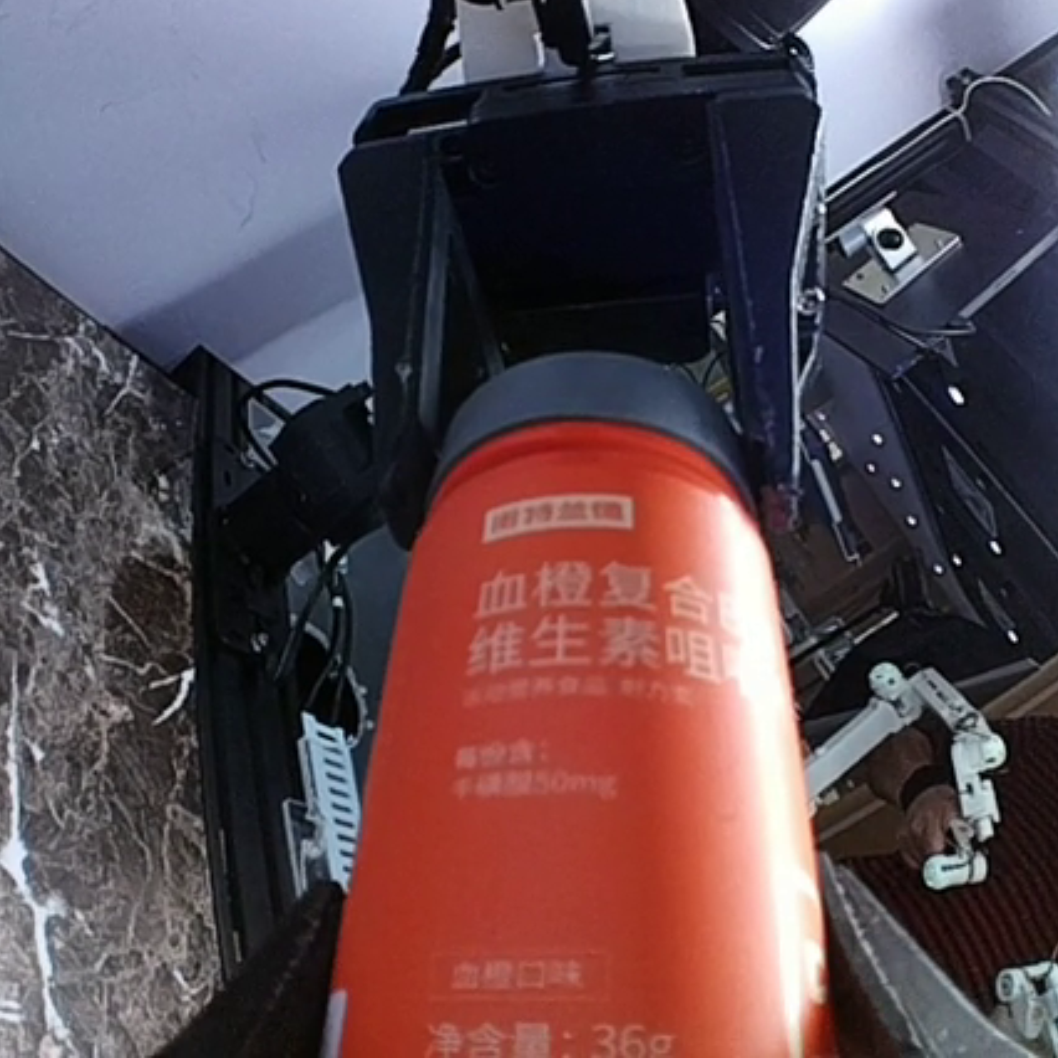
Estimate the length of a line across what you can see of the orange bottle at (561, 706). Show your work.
Physical span ≈ 4.5 cm
Edge pixels: (383, 706), (791, 706)
Span in pixels = 791 − 383 = 408 px
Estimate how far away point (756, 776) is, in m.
0.079
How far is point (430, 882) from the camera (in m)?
0.069
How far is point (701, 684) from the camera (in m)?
0.084
